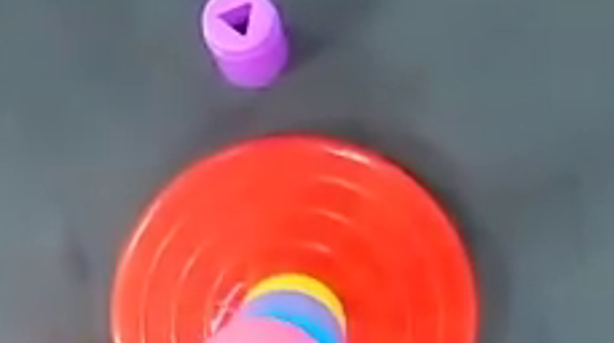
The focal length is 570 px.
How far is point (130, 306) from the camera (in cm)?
25.5
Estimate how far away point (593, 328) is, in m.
0.247
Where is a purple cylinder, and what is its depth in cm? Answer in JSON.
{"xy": [242, 20], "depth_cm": 23.4}
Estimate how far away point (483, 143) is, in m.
0.260
